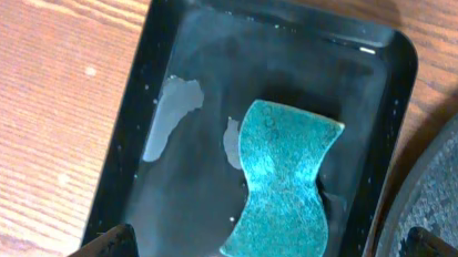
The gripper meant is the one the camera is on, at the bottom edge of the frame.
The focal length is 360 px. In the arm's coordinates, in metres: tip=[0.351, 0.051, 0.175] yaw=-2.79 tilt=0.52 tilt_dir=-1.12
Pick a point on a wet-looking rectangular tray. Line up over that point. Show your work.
Wet-looking rectangular tray: at (261, 47)
Where the gripper would land: (280, 180)
Gap right in the picture ~ -0.018 m
Gap up in the picture ~ 0.100 m
Picture right, in the arm's axes = (cos(yaw), sin(yaw)) = (cos(-2.79), sin(-2.79)) = (-0.939, -0.344)
Picture up, in the arm's axes = (-sin(yaw), cos(yaw)) = (0.344, -0.939)
Move = gap right * picture right + gap up * picture up = -0.018 * (-0.939, -0.344) + 0.100 * (0.344, -0.939) = (0.051, -0.088) m
New position = tip + move = (0.351, 0.051) + (0.051, -0.088) = (0.402, -0.037) m
Length of the move = sqrt(0.051**2 + (-0.088)**2) = 0.102 m
Lined up to begin with (within 0.02 m)? 0.102 >= 0.02, so no
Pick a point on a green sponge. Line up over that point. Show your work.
Green sponge: at (278, 238)
Where the gripper would land: (280, 180)
Gap right in the picture ~ -0.001 m
Gap up in the picture ~ -0.040 m
Picture right, in the arm's axes = (cos(yaw), sin(yaw)) = (cos(-2.79), sin(-2.79)) = (-0.939, -0.344)
Picture up, in the arm's axes = (-sin(yaw), cos(yaw)) = (0.344, -0.939)
Move = gap right * picture right + gap up * picture up = -0.001 * (-0.939, -0.344) + (-0.040) * (0.344, -0.939) = (-0.013, 0.038) m
New position = tip + move = (0.351, 0.051) + (-0.013, 0.038) = (0.338, 0.089) m
Length of the move = sqrt((-0.013)**2 + 0.038**2) = 0.040 m
Lined up to begin with (within 0.02 m)? 0.040 >= 0.02, so no
